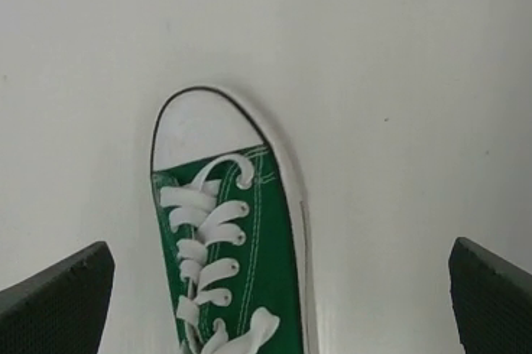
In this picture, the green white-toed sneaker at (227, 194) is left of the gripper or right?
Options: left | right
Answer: left
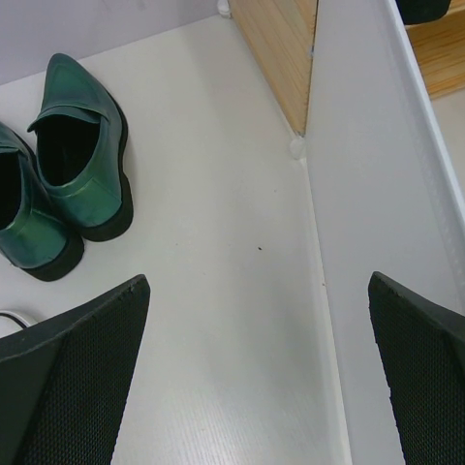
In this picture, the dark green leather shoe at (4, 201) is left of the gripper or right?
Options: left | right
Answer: left
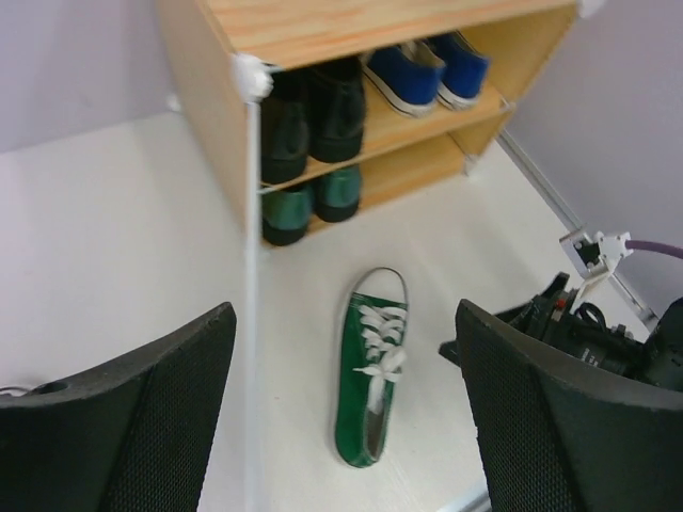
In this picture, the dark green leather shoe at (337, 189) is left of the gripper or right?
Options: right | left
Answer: left
